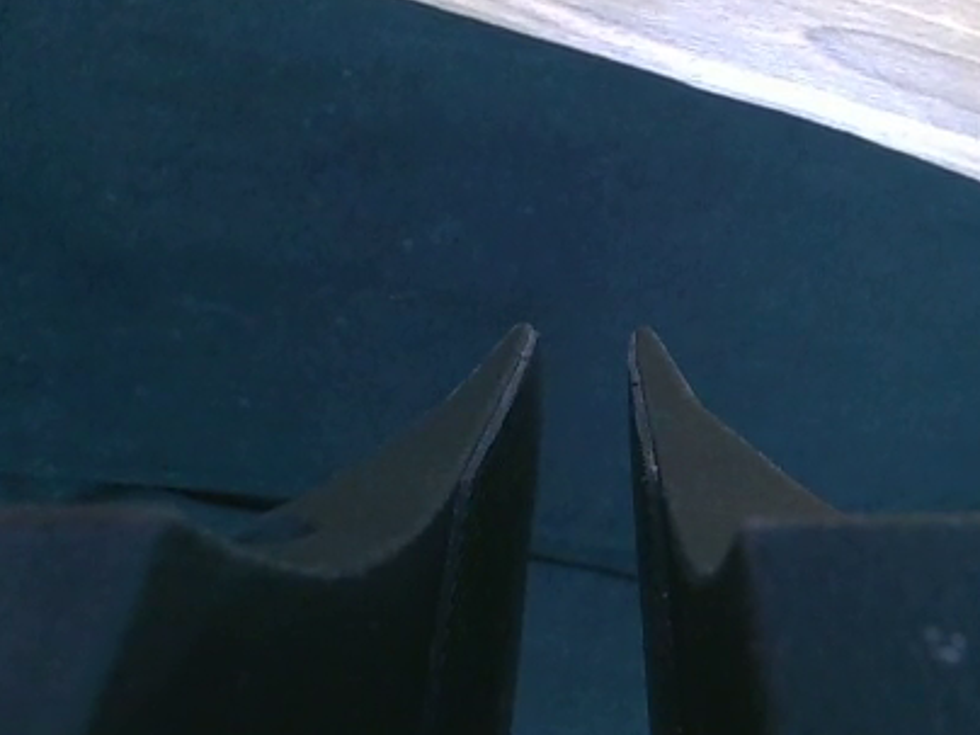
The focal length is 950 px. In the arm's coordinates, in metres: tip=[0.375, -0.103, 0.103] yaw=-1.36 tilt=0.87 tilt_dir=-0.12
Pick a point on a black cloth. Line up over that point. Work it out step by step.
Black cloth: at (190, 217)
Spot straight below the gripper: (467, 288)
Error right in the picture: about -0.061 m
Error up in the picture: about 0.018 m
Picture right, in the arm's axes = (cos(yaw), sin(yaw)) = (cos(-1.36), sin(-1.36)) = (0.209, -0.978)
Picture up, in the arm's axes = (-sin(yaw), cos(yaw)) = (0.978, 0.209)
Move = error right * picture right + error up * picture up = -0.061 * (0.209, -0.978) + 0.018 * (0.978, 0.209) = (0.005, 0.063) m
New position = tip + move = (0.375, -0.103) + (0.005, 0.063) = (0.380, -0.040) m
Length of the move = sqrt(0.005^2 + 0.063^2) = 0.063 m
Lined up before the move (within 0.02 m)? 0.063 >= 0.02, so no
